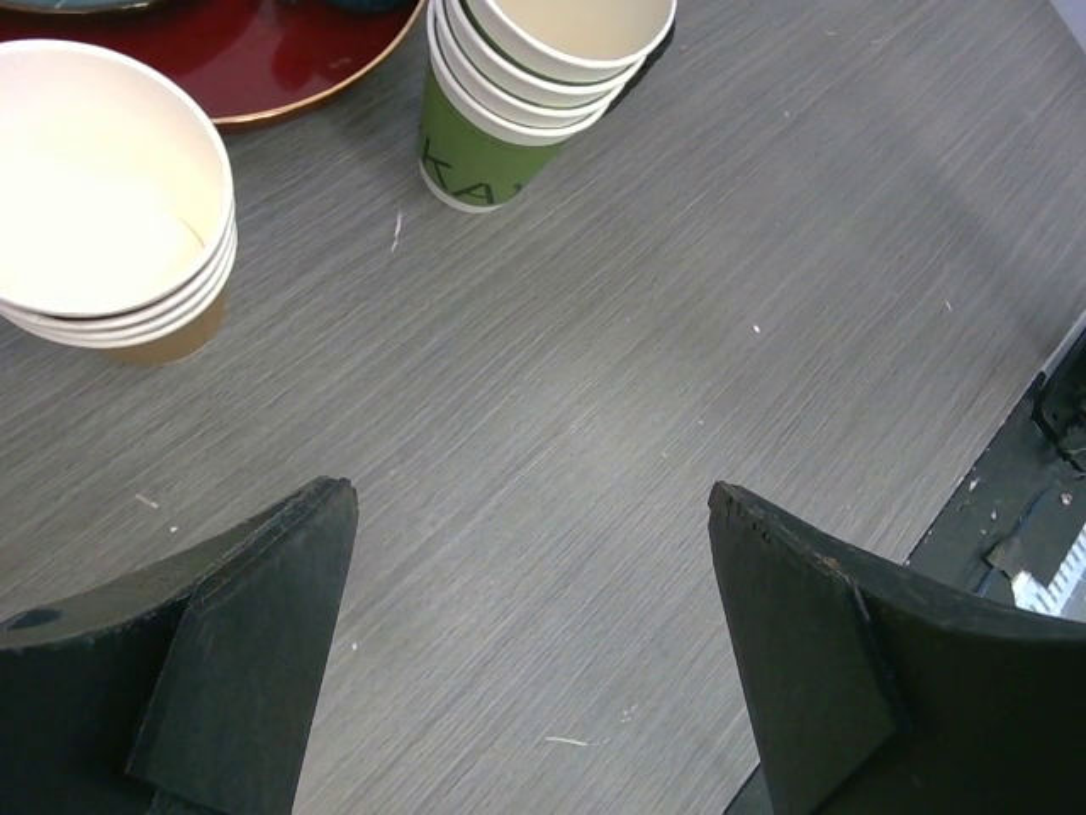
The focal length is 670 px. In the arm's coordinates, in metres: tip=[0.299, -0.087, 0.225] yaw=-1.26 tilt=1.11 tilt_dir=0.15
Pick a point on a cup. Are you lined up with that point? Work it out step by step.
Cup: at (560, 29)
Where the gripper would land if it went straight down: (406, 526)
Error right in the picture ≈ 0.032 m
Error up in the picture ≈ 0.186 m
Picture right, in the arm's axes = (cos(yaw), sin(yaw)) = (cos(-1.26), sin(-1.26)) = (0.306, -0.952)
Picture up, in the arm's axes = (-sin(yaw), cos(yaw)) = (0.952, 0.306)
Move = error right * picture right + error up * picture up = 0.032 * (0.306, -0.952) + 0.186 * (0.952, 0.306) = (0.187, 0.026) m
New position = tip + move = (0.299, -0.087) + (0.187, 0.026) = (0.486, -0.061) m
Length of the move = sqrt(0.187^2 + 0.026^2) = 0.189 m
Lined up (within 0.02 m)? 0.189 >= 0.02, so no
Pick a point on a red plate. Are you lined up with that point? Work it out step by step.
Red plate: at (258, 60)
Where the gripper would land if it went straight down: (406, 526)
Error right in the picture ≈ -0.091 m
Error up in the picture ≈ 0.246 m
Picture right, in the arm's axes = (cos(yaw), sin(yaw)) = (cos(-1.26), sin(-1.26)) = (0.306, -0.952)
Picture up, in the arm's axes = (-sin(yaw), cos(yaw)) = (0.952, 0.306)
Move = error right * picture right + error up * picture up = -0.091 * (0.306, -0.952) + 0.246 * (0.952, 0.306) = (0.206, 0.162) m
New position = tip + move = (0.299, -0.087) + (0.206, 0.162) = (0.505, 0.075) m
Length of the move = sqrt(0.206^2 + 0.162^2) = 0.262 m
Lined up (within 0.02 m)? 0.262 >= 0.02, so no
